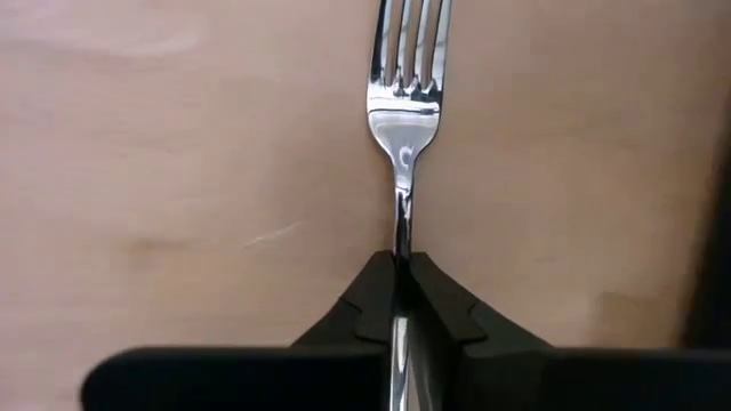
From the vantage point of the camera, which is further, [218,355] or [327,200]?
[327,200]

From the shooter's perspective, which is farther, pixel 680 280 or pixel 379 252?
pixel 680 280

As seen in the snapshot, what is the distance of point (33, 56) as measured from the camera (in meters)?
0.095

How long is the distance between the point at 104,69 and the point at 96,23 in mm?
12

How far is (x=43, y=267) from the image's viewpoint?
10.2 cm

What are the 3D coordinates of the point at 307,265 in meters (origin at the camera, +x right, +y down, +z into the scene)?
(-0.017, 0.017, 0.109)

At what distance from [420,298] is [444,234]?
0.035 m

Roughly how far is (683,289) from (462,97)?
9.9cm

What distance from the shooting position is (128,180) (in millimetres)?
101

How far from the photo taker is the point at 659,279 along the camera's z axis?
4.75 inches

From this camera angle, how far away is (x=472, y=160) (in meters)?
0.110

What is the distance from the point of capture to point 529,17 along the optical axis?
10.6 cm

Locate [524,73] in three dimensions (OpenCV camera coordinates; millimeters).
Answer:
(47, -39, 108)

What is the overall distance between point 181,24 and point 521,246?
0.116m

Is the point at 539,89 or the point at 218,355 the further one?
the point at 539,89

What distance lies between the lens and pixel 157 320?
0.107 meters

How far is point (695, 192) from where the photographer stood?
11.8 cm

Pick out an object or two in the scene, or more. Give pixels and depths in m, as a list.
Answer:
- fork (402,114): 0.104 m
